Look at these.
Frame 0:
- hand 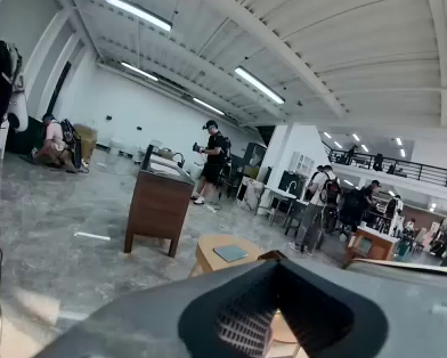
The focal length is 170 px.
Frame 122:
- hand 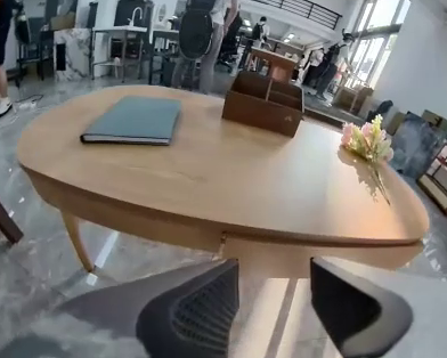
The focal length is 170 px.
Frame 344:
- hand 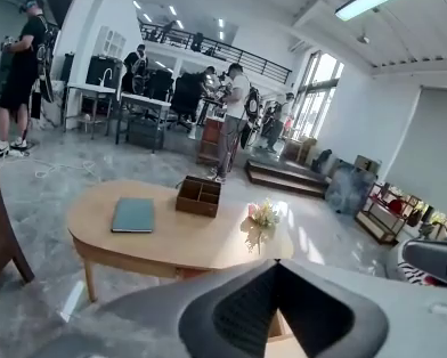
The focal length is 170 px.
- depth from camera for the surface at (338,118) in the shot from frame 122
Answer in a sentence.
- The distance from the camera to the surface at (338,118) in the shot from frame 122 is 2.1 m.
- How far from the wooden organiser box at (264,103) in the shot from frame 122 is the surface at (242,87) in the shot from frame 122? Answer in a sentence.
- The distance separating the surface at (242,87) in the shot from frame 122 and the wooden organiser box at (264,103) in the shot from frame 122 is roughly 0.1 m.
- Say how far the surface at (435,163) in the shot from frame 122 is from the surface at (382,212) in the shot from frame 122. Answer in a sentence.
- distance from the surface at (435,163) in the shot from frame 122 to the surface at (382,212) in the shot from frame 122 is roughly 2.6 m
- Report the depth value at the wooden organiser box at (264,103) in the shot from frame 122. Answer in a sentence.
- Along the camera's viewing axis, the wooden organiser box at (264,103) in the shot from frame 122 is 0.4 m out.
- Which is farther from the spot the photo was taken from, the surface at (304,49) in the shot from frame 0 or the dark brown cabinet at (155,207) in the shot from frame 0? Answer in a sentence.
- In terms of distance to the camera, between the surface at (304,49) in the shot from frame 0 and the dark brown cabinet at (155,207) in the shot from frame 0 the larger belongs to the surface at (304,49) in the shot from frame 0.
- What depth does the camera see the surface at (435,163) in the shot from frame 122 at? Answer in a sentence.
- In camera coordinates, the surface at (435,163) in the shot from frame 122 has a depth of 1.2 m.
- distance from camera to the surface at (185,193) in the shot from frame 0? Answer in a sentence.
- The distance from the camera to the surface at (185,193) in the shot from frame 0 is 1.5 m.
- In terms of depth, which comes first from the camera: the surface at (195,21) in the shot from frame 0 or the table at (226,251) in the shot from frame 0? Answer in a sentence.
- Looking at the surface at (195,21) in the shot from frame 0 and the table at (226,251) in the shot from frame 0, the camera sits closer to the table at (226,251) in the shot from frame 0.
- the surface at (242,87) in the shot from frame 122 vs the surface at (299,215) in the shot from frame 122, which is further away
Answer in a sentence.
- Checking the surface at (242,87) in the shot from frame 122 against the surface at (299,215) in the shot from frame 122, the farther from the camera turns out to be the surface at (242,87) in the shot from frame 122.
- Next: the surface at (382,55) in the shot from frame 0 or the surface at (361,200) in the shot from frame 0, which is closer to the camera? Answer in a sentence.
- Between the surface at (361,200) in the shot from frame 0 and the surface at (382,55) in the shot from frame 0, the nearer to the camera turns out to be the surface at (382,55) in the shot from frame 0.
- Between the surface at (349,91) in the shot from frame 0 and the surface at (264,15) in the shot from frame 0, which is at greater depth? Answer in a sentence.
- Between the surface at (349,91) in the shot from frame 0 and the surface at (264,15) in the shot from frame 0, the more distant from the lens is the surface at (349,91) in the shot from frame 0.
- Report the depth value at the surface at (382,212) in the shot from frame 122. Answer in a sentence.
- Judging by eye, the surface at (382,212) in the shot from frame 122 is 0.2 m from the camera.
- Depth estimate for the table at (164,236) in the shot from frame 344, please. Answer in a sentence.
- The depth of the table at (164,236) in the shot from frame 344 is 0.6 m.
